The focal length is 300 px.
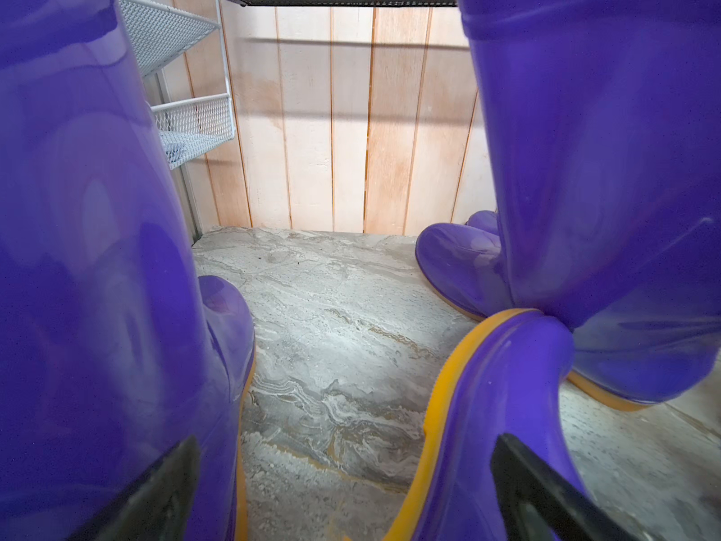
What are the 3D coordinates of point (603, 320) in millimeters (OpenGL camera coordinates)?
(134, -26, -174)

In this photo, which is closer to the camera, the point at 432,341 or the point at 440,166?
the point at 432,341

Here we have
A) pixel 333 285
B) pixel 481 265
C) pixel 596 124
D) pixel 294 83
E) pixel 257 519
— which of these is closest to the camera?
pixel 596 124

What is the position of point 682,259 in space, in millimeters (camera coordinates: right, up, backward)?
(135, 4, -134)

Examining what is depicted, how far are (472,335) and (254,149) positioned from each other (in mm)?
392

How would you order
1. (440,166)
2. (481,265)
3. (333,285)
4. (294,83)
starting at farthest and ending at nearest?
1. (440,166)
2. (294,83)
3. (333,285)
4. (481,265)

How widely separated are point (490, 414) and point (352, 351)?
0.157 metres

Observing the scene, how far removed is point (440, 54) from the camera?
0.377m

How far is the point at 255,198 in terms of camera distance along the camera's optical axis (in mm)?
467

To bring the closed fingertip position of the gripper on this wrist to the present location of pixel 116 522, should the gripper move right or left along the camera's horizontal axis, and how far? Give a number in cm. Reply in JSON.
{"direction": "left", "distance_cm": 4.6}

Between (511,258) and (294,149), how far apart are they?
343 mm

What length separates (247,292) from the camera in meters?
0.339

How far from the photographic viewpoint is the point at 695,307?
0.147 meters

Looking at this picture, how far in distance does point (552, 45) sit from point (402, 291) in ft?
0.850

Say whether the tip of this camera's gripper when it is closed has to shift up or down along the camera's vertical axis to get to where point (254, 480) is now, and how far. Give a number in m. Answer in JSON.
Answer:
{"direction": "down", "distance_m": 0.071}

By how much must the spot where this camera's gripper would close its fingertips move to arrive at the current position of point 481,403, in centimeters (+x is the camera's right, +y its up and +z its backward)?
(5.8, -0.3, -4.1)

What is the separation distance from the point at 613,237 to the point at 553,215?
0.025 metres

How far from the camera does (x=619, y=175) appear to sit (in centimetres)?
12.9

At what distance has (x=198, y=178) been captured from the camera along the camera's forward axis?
452 millimetres

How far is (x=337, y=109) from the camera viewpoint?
40.9cm

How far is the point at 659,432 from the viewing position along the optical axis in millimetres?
230

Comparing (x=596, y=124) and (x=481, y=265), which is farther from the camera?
(x=481, y=265)

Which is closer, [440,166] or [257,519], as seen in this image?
[257,519]

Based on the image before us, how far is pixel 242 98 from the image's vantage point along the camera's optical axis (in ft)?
1.320

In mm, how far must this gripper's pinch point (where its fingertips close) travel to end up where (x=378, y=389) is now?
156

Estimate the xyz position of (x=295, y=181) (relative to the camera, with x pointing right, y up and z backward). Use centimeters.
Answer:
(-9.8, 12.5, -45.4)

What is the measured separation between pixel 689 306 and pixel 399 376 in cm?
17.4
